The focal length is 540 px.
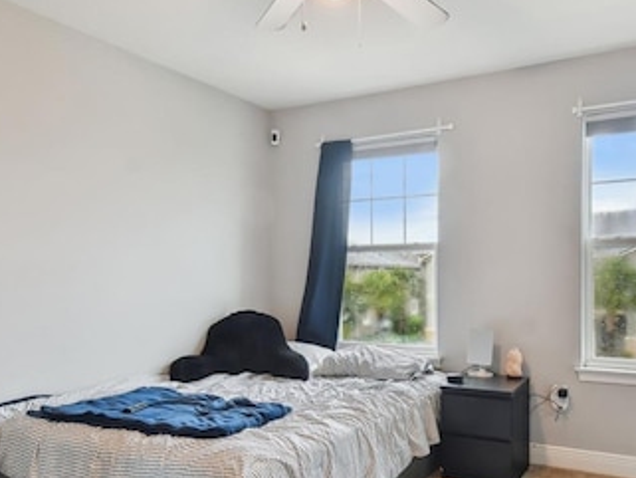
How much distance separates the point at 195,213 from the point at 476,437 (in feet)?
7.72

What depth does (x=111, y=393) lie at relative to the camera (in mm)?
2962

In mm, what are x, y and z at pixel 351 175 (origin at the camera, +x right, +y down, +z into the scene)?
(278, -460, 4108)

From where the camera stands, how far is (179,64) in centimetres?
367

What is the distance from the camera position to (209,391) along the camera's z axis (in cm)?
305

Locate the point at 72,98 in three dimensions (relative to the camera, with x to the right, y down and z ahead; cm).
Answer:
(-130, -74, 320)

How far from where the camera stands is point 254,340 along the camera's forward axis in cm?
369

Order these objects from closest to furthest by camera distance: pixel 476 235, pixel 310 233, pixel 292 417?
1. pixel 292 417
2. pixel 476 235
3. pixel 310 233

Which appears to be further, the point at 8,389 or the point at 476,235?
the point at 476,235

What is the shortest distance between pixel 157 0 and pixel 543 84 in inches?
87.8

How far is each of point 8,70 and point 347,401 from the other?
2336 mm

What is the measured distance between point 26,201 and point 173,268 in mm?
973

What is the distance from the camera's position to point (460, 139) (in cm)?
361

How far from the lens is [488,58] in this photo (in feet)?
10.9

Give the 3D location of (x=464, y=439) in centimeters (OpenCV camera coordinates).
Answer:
(84, 114, 293)

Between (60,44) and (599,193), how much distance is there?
3147 millimetres

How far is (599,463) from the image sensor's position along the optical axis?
2947mm

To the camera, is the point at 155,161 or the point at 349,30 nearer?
the point at 349,30

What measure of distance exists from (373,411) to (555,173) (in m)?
1.85

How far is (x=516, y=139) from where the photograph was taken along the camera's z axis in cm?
340

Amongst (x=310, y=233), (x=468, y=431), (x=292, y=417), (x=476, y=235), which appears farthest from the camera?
(x=310, y=233)

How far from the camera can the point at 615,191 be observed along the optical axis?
3.12 meters

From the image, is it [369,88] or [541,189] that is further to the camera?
[369,88]
